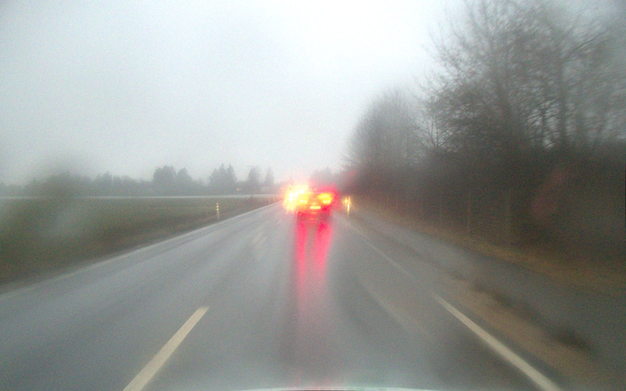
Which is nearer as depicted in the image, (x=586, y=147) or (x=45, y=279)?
(x=45, y=279)

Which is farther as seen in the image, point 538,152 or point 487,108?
point 538,152

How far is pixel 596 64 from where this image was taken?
642 inches

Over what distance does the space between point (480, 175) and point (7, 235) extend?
24593mm

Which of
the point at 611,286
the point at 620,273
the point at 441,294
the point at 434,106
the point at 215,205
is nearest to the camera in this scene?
the point at 441,294

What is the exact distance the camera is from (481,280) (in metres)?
9.63

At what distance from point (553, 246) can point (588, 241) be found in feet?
4.07

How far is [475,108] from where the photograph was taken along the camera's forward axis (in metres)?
19.0

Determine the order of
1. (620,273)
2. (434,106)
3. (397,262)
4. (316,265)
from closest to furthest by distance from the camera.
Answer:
(397,262) → (620,273) → (434,106) → (316,265)

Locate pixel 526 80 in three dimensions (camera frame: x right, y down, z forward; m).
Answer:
(6.55, -3.36, 16.58)

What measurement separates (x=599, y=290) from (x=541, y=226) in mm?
9325

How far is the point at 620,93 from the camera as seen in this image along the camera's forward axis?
1674 cm

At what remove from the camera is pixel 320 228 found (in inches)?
964

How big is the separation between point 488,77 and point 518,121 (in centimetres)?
340

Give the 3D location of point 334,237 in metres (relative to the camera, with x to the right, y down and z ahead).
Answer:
(0.74, 1.99, 24.42)

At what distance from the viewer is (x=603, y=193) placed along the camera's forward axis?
1388cm

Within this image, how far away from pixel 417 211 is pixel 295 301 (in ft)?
104

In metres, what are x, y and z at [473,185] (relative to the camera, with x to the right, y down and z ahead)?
(7.89, -0.33, 26.67)

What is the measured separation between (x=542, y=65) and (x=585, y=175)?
387 cm

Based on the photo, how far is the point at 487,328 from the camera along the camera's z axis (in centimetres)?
612

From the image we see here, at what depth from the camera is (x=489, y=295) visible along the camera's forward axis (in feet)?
28.8

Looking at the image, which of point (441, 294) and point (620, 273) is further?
point (620, 273)

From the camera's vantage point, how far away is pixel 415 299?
760 centimetres
